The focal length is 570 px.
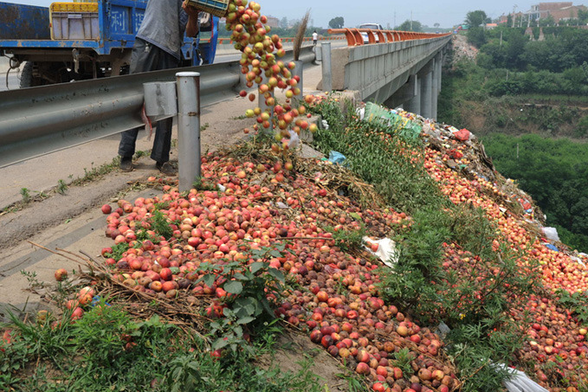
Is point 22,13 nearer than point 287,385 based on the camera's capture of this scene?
No

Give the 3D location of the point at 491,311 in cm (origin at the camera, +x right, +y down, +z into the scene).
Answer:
(119, 69, 349)

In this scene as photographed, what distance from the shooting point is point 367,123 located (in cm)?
719

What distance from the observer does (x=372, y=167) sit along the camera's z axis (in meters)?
5.75

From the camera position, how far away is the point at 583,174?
51.6m

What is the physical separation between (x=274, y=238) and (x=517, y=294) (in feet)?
6.78

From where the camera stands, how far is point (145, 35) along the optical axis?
4.64 metres

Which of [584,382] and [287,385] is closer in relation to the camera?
[287,385]

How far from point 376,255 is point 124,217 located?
5.48 ft

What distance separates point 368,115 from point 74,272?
5.79 metres

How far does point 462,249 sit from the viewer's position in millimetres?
4712

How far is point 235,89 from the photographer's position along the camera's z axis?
511 cm

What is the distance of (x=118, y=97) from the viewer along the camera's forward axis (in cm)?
350

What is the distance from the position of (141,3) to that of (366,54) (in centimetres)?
411

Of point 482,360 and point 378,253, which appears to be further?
point 378,253

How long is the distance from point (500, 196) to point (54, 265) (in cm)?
666

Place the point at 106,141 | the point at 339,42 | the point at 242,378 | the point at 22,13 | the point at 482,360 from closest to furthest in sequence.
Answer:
1. the point at 242,378
2. the point at 482,360
3. the point at 106,141
4. the point at 22,13
5. the point at 339,42

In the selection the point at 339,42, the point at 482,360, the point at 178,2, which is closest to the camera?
the point at 482,360

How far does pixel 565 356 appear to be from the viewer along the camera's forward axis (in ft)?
13.2

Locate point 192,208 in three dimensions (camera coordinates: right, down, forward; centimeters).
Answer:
(-64, 8, 359)

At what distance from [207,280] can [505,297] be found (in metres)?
2.31

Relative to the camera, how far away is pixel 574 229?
4856 cm

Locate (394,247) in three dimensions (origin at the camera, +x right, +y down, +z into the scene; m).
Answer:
(0.66, 0.34, 3.82)
